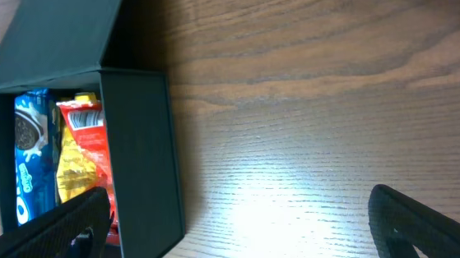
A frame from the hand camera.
Query: Looking at the gripper, is the box at (140,151) off to its left or its right?
Result: Left
Query: What's the depth to the box at (140,151) (cm)?
Result: 23.9 cm
